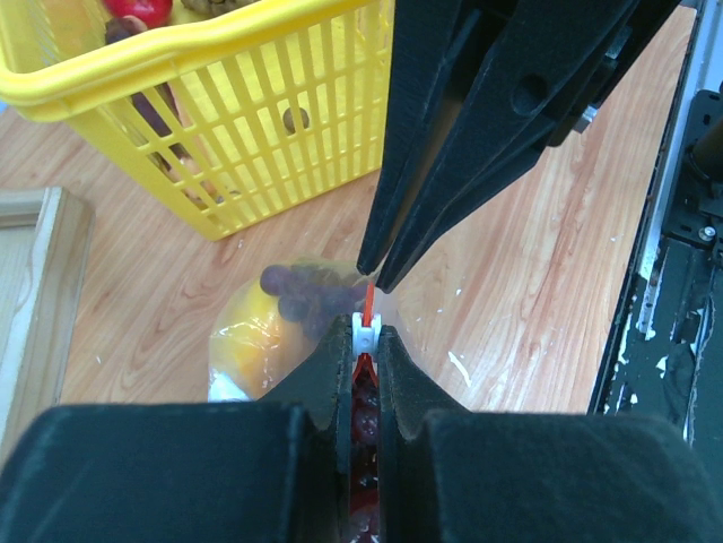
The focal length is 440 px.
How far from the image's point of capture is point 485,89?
0.108 metres

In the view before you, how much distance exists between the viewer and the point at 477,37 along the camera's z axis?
0.393 feet

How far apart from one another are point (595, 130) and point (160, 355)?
1.650 feet

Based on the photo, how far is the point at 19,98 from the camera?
205mm

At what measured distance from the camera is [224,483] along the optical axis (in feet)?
0.099

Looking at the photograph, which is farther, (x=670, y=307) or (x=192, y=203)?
(x=670, y=307)

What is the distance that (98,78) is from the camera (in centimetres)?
21.2

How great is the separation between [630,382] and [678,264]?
13.2 cm

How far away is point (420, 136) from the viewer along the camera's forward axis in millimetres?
124

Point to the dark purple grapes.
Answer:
[299, 289]

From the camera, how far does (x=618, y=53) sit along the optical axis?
12.0 cm

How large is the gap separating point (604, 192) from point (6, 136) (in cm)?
66.4

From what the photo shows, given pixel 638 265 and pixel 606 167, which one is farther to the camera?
pixel 606 167

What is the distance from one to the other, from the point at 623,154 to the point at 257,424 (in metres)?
0.538

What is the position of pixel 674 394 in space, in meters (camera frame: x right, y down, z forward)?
(0.261, 0.101, 0.371)

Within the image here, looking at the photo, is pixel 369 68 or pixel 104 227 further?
pixel 104 227

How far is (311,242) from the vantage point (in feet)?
1.436

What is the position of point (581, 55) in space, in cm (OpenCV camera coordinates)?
(4.6, -4.8, 9.5)
